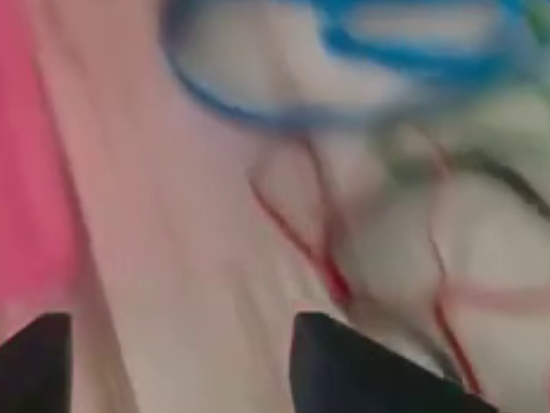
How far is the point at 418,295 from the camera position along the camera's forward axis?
11.89 inches

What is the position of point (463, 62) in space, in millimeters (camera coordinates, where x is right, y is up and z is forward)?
(70, 55, 316)

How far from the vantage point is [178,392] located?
29.9cm

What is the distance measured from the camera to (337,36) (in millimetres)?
321

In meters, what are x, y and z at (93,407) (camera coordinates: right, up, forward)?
(-0.073, -0.081, 0.300)

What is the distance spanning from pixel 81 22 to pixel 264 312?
0.147 m

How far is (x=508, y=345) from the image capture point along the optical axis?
298 mm

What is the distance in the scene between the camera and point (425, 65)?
1.039ft

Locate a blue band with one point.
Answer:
[359, 13]

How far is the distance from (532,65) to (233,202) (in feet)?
0.406

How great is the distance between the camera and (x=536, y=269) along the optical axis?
302 mm

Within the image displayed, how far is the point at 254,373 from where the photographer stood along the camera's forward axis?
0.300 metres

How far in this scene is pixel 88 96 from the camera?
321 mm

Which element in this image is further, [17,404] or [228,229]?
[228,229]

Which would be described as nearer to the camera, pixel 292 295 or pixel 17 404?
pixel 17 404

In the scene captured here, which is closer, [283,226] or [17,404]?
[17,404]

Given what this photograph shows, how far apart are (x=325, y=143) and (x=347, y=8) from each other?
0.056 m

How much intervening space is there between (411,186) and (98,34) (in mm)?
144
